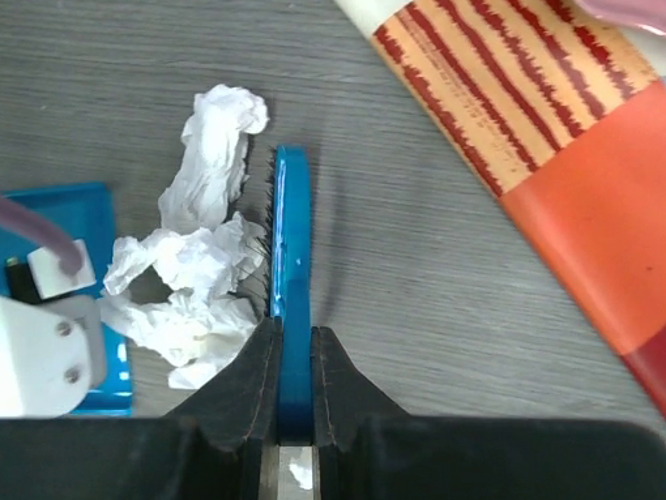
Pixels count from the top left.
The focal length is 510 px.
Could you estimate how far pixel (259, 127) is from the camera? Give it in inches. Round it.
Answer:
10 inches or so.
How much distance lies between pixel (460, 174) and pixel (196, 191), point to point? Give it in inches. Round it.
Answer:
Around 5 inches.
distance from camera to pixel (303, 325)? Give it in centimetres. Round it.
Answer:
About 13 centimetres.
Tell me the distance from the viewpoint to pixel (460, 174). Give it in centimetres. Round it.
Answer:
I'd estimate 24 centimetres.
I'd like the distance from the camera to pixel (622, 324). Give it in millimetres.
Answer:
237 millimetres from the camera.
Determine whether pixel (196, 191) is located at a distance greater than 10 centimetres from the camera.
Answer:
Yep.
